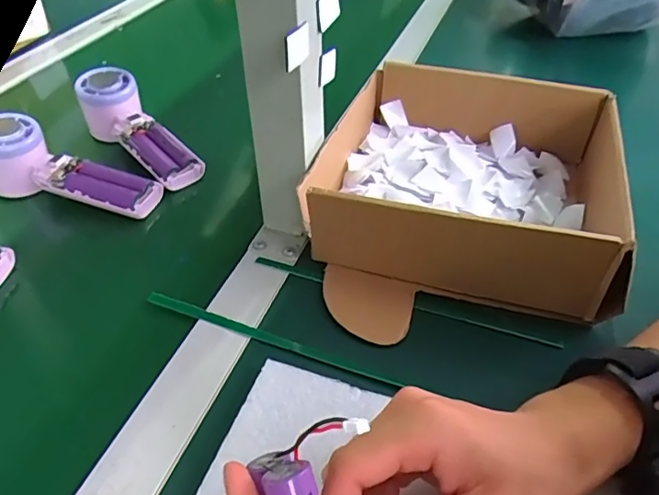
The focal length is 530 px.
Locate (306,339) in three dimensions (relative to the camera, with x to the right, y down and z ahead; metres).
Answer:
(-0.015, 0.061, 0.355)

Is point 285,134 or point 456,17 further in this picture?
point 456,17

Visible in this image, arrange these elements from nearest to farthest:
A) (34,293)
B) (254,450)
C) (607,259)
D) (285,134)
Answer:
(254,450)
(607,259)
(285,134)
(34,293)

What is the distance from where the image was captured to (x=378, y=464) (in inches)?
8.29

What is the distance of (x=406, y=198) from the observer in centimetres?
41.1

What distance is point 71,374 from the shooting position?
795mm

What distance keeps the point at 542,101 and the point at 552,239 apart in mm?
212

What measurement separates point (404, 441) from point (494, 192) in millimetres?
268

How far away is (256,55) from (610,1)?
461mm

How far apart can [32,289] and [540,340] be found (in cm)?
67.3

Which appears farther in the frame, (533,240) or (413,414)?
(533,240)

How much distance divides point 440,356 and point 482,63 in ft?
2.128

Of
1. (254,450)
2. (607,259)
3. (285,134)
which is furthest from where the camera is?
(285,134)

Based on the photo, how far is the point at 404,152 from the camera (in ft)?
1.481

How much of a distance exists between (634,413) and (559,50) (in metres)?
0.649

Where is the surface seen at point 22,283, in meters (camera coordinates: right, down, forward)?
(-0.417, 0.049, 0.722)

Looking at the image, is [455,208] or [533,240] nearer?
[533,240]

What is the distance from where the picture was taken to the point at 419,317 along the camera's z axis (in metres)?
0.366

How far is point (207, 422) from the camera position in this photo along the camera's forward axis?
308mm

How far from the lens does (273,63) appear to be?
1.107 feet

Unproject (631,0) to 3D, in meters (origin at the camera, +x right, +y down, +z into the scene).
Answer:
(0.343, -0.279, 0.605)

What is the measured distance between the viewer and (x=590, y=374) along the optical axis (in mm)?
276

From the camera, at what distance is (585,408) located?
0.253 metres
